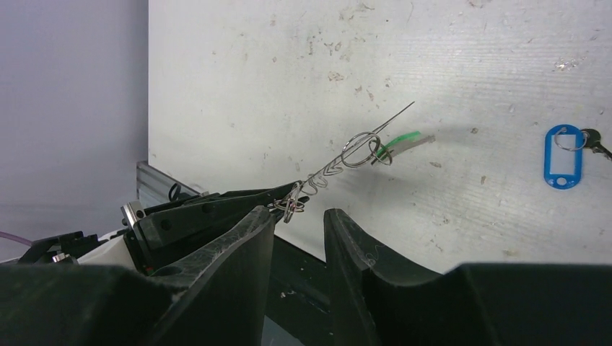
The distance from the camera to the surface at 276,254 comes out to 45.6 cm.
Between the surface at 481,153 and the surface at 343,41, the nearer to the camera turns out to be the surface at 481,153.
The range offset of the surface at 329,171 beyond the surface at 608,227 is 14.7 cm.
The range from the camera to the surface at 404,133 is 31.2 cm.
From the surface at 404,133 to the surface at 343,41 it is 12.3 cm.
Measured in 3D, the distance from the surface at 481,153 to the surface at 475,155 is 0.5 cm.
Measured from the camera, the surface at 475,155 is 27.4 cm away.
